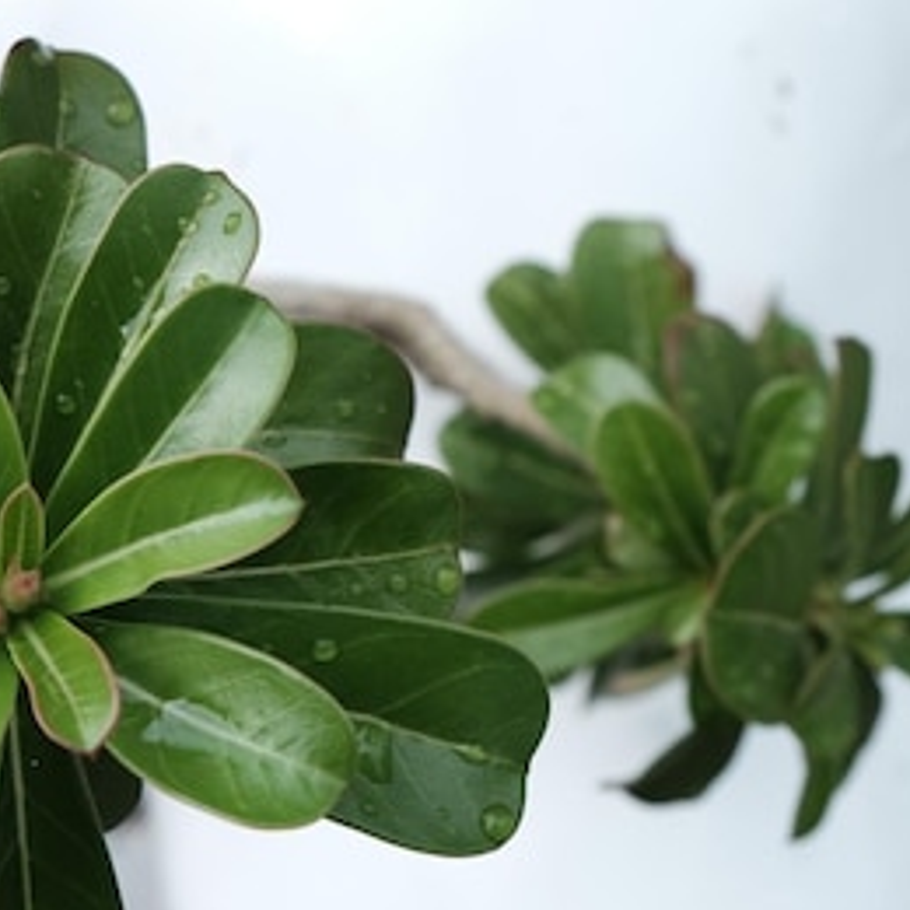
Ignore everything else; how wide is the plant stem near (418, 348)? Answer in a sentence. It's about 1 cm across.
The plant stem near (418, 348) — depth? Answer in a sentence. I'd say 68 cm.
